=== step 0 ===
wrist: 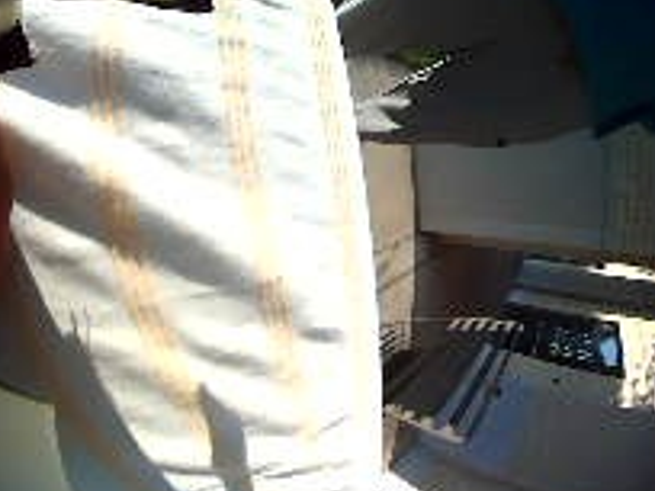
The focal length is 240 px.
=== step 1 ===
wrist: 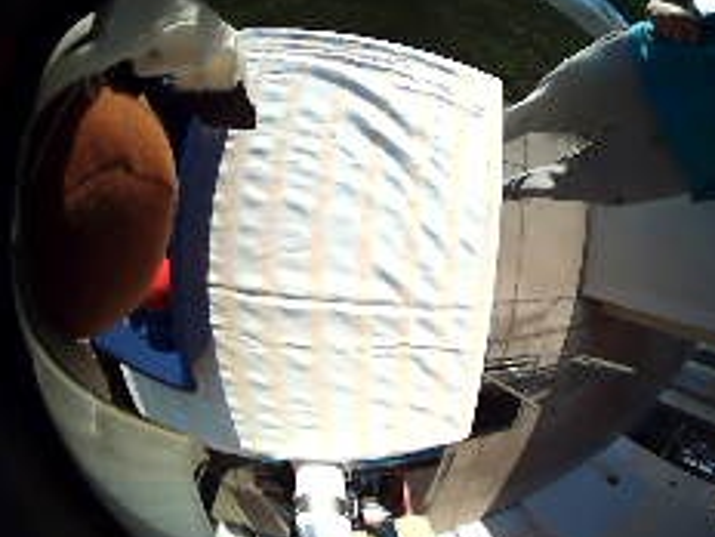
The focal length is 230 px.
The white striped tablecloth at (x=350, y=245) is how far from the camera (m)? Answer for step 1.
about 0.325 m
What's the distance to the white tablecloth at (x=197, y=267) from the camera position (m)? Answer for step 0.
about 0.107 m
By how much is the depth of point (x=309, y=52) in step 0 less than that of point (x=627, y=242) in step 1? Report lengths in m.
0.664 m
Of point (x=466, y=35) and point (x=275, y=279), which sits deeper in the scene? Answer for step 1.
point (x=466, y=35)
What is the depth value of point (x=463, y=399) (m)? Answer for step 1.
about 0.376 m
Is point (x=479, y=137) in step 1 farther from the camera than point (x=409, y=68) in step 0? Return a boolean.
false
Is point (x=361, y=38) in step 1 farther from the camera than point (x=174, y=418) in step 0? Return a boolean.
true
